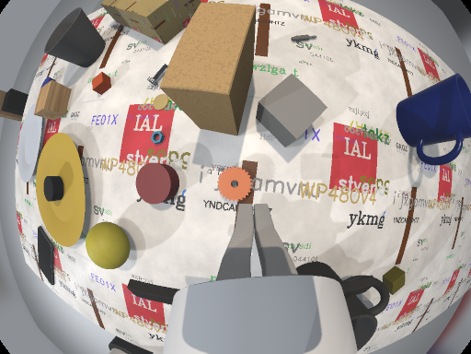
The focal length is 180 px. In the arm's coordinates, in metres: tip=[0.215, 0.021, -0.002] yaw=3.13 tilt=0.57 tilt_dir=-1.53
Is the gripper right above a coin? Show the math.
Coin: at (160, 101)
Going straight down, the gripper lands at: (250, 199)
Error right in the image ≈ -0.103 m
Error up in the image ≈ 0.109 m
Image right, in the arm's axes = (cos(yaw), sin(yaw)) = (cos(3.13), sin(3.13)) = (-1.000, 0.012)
Image up, in the arm's axes = (-sin(yaw), cos(yaw)) = (-0.012, -1.000)
Move = error right · image right + error up · image up = -0.103 · (-1.000, 0.012) + 0.109 · (-0.012, -1.000) = (0.102, -0.110) m
New position = tip + move = (0.215, 0.021) + (0.102, -0.110) = (0.317, -0.089) m
Distance to move = √(0.102² + (-0.110)²) = 0.150 m
Lined up (within 0.02 m)? 0.150 ≥ 0.02, so no
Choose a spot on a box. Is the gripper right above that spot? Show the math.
Box: at (213, 66)
Going straight down, the gripper lands at: (250, 199)
Error right in the image ≈ -0.022 m
Error up in the image ≈ 0.083 m
Image right, in the arm's axes = (cos(yaw), sin(yaw)) = (cos(3.13), sin(3.13)) = (-1.000, 0.012)
Image up, in the arm's axes = (-sin(yaw), cos(yaw)) = (-0.012, -1.000)
Move = error right · image right + error up · image up = -0.022 · (-1.000, 0.012) + 0.083 · (-0.012, -1.000) = (0.021, -0.083) m
New position = tip + move = (0.215, 0.021) + (0.021, -0.083) = (0.236, -0.062) m
Distance to move = √(0.021² + (-0.083)²) = 0.086 m
Lined up (within 0.02 m)? 0.086 ≥ 0.02, so no
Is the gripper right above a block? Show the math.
Block: at (289, 110)
Going straight down, the gripper lands at: (250, 199)
Error right in the image ≈ 0.030 m
Error up in the image ≈ 0.078 m
Image right, in the arm's axes = (cos(yaw), sin(yaw)) = (cos(3.13), sin(3.13)) = (-1.000, 0.012)
Image up, in the arm's axes = (-sin(yaw), cos(yaw)) = (-0.012, -1.000)
Move = error right · image right + error up · image up = 0.030 · (-1.000, 0.012) + 0.078 · (-0.012, -1.000) = (-0.031, -0.078) m
New position = tip + move = (0.215, 0.021) + (-0.031, -0.078) = (0.184, -0.057) m
Distance to move = √((-0.031)² + (-0.078)²) = 0.084 m
Lined up (within 0.02 m)? 0.084 ≥ 0.02, so no
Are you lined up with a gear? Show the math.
Gear: at (227, 183)
Going straight down, the gripper lands at: (250, 199)
Error right in the image ≈ -0.022 m
Error up in the image ≈ 0.017 m
Image right, in the arm's axes = (cos(yaw), sin(yaw)) = (cos(3.13), sin(3.13)) = (-1.000, 0.012)
Image up, in the arm's axes = (-sin(yaw), cos(yaw)) = (-0.012, -1.000)
Move = error right · image right + error up · image up = -0.022 · (-1.000, 0.012) + 0.017 · (-0.012, -1.000) = (0.022, -0.017) m
New position = tip + move = (0.215, 0.021) + (0.022, -0.017) = (0.237, 0.004) m
Distance to move = √(0.022² + (-0.017)²) = 0.028 m
Lined up (within 0.02 m)? 0.028 ≥ 0.02, so no
